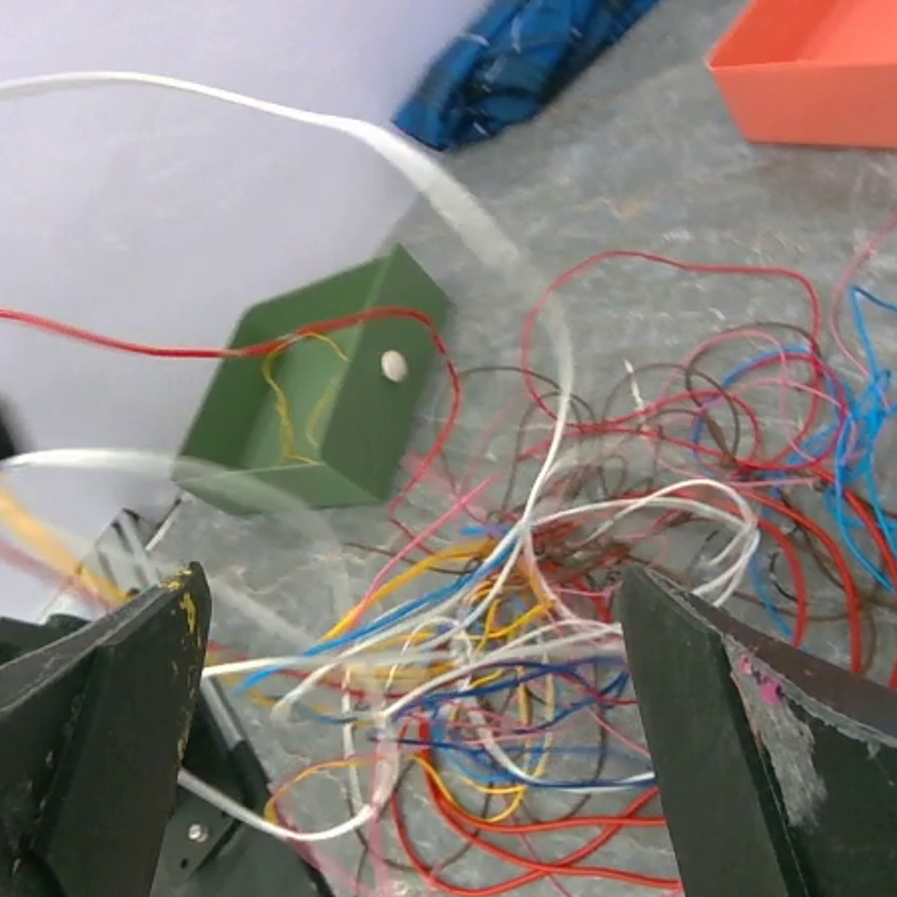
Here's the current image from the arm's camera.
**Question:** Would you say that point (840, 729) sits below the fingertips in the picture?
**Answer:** yes

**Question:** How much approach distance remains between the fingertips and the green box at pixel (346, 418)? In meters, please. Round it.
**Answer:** around 0.29 meters

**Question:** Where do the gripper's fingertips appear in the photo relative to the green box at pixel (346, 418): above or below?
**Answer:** below

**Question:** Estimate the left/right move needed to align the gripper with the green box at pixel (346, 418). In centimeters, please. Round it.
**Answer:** left by 5 centimeters

